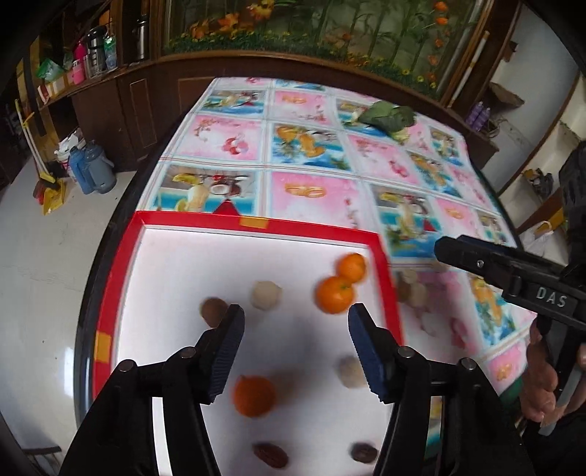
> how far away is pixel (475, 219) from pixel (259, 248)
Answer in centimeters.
44.8 cm
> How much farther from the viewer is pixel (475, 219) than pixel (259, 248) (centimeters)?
13.9 cm
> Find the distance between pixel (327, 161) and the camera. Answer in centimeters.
34.4 cm
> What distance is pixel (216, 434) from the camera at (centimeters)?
13.1 cm
